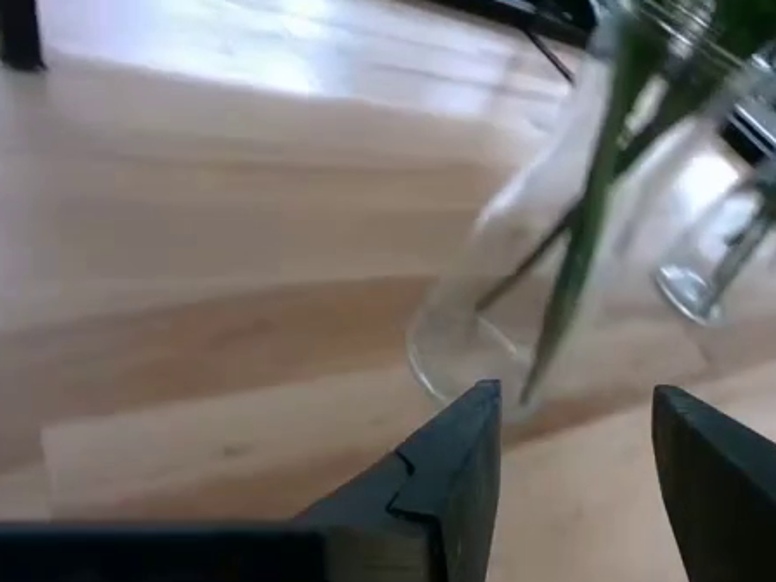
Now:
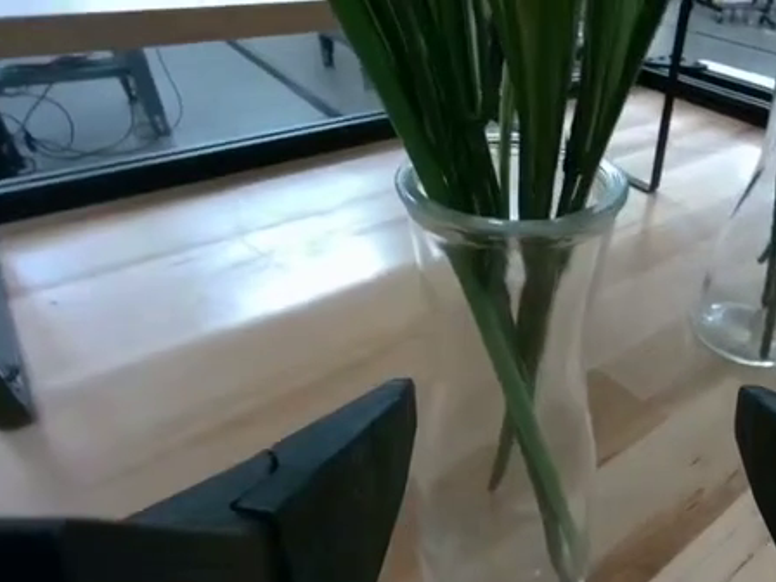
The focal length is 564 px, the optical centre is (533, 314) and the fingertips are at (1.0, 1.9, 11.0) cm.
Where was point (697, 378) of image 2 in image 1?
[650, 310]
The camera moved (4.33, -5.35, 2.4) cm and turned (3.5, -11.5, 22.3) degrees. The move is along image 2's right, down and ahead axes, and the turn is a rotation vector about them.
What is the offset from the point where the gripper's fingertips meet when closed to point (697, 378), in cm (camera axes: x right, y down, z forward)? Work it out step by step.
Match in image 1: (650, 310)
Lens distortion: small
Without the rotation = (650, 310) rotated by (-3.5, 11.5, -22.3) degrees = (767, 275)
Shift in y = 275 - 378 = -103 px
Pixels from centre = 275 - 314 = -39 px
Depth = (focal length × move down - pixels from centre × move ahead) / shift = (564 × (-5.35) - (-39) × 2.4) / (-103) = (-3017.4 - (-93.6)) / (-103) = -2923.8 / (-103) = 28.4 cm
Right of the camera = (x - centre x) × depth / focal length = (697 - 533) × 28.4 / 564 = 8.3 cm
Down from the camera = (y - centre y) × depth / focal length = (378 - 314) × 28.4 / 564 = 3.2 cm
Offset = (right, down, depth) - fingertips = (8.3, 3.2, 28.4) - (1.0, 1.9, 11.0) = (7.3, 1.3, 17.4) cm
Is that point where the fingertips would close? no
